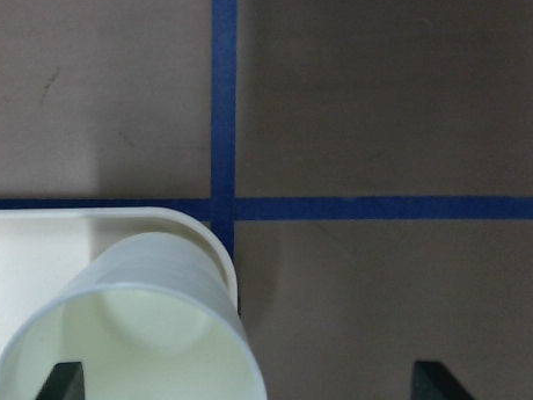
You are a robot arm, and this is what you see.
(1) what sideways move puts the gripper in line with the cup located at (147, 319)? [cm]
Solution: Left by 4.0 centimeters.
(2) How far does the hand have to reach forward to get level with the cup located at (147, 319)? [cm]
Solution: About 7.0 centimeters.
